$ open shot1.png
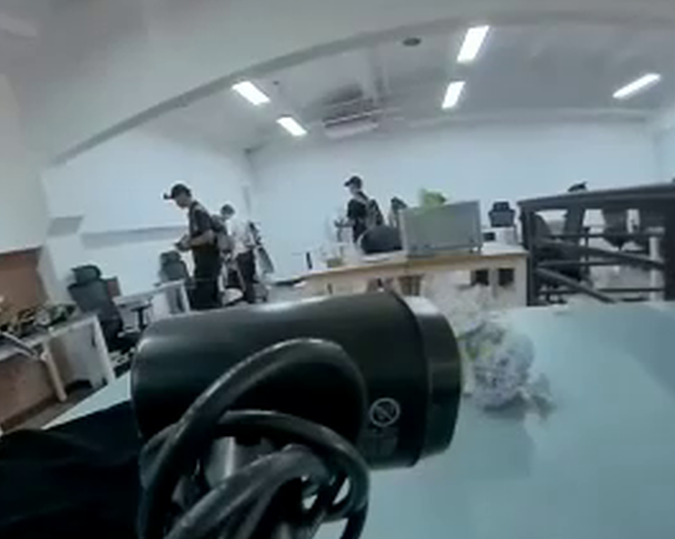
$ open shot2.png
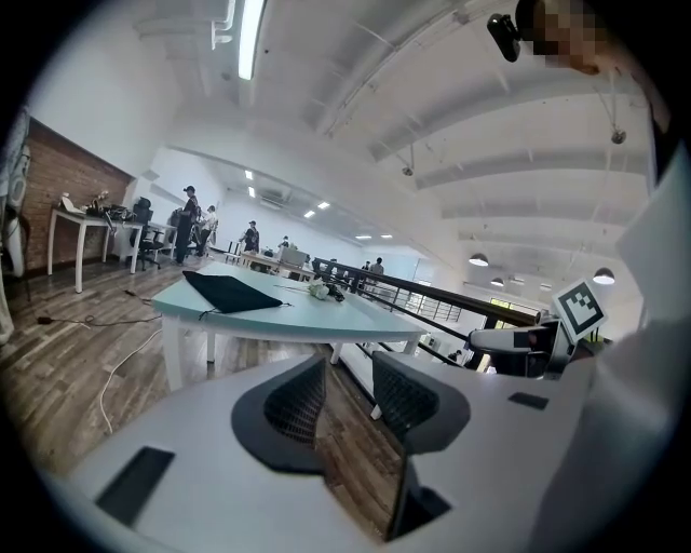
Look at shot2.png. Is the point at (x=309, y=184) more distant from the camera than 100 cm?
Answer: Yes.
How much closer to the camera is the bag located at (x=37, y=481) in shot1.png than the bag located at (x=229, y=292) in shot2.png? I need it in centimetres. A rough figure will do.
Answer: 21
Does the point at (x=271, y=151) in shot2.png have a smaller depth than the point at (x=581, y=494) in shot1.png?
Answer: No.
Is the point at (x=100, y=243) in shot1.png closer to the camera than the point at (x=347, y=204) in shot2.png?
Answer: No.
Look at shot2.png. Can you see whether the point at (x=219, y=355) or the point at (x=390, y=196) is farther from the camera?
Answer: point at (x=390, y=196)
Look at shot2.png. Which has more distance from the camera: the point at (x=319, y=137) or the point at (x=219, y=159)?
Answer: point at (x=319, y=137)
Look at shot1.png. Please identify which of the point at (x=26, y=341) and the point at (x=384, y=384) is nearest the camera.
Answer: point at (x=384, y=384)
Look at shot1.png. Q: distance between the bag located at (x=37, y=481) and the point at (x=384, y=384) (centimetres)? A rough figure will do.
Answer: 41
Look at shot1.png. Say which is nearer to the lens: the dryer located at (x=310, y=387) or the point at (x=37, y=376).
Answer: dryer located at (x=310, y=387)
